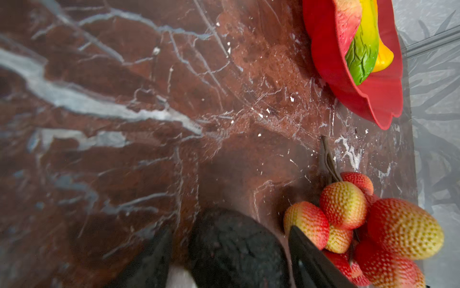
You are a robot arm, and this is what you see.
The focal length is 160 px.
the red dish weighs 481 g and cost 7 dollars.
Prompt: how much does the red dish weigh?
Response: the red dish weighs 481 g.

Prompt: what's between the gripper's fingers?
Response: a dark, bumpy avocado-like object

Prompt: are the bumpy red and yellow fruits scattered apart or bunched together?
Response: they're bunched together in a cluster.

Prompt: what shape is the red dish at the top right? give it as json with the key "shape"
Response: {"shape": "flower-like"}

